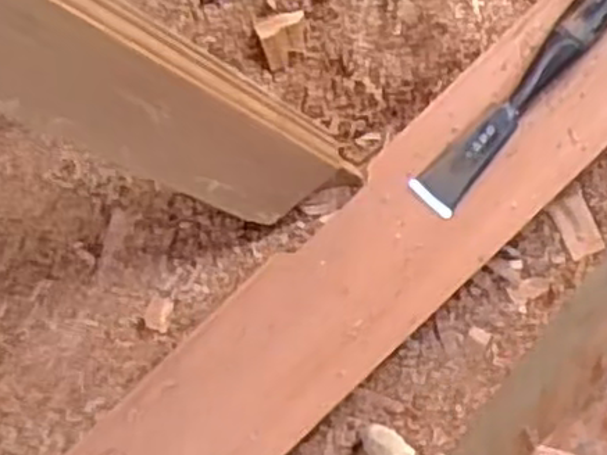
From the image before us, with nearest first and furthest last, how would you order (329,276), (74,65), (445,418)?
(74,65), (329,276), (445,418)

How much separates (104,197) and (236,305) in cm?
12.1

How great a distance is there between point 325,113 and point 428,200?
0.116 m

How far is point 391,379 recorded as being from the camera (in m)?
0.689

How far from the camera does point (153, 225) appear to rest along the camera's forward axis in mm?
668

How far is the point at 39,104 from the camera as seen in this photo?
0.506 metres

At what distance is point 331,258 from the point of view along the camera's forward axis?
0.624 metres

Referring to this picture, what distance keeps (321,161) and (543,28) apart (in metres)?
0.178

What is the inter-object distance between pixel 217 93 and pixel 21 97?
0.381 feet

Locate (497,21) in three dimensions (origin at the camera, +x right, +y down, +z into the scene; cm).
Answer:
(14.1, -15.0, 65.9)

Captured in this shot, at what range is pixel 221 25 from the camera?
0.665 meters

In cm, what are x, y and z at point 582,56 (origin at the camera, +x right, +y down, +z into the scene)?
(18.7, -11.5, 60.6)

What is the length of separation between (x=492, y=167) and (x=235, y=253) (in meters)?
0.202

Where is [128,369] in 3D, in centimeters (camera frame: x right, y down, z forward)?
(-12.3, 10.0, 66.5)

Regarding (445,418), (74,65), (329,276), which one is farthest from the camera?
(445,418)

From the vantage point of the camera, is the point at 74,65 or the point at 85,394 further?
the point at 85,394

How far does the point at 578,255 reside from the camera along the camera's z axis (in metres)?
0.668

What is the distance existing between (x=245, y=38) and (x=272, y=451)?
0.963 ft

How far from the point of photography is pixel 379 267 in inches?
24.57

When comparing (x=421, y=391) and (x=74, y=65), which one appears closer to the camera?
(x=74, y=65)

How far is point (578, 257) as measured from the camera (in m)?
0.668

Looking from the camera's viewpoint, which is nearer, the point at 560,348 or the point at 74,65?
the point at 74,65

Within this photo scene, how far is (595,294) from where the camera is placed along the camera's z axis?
2.082 feet
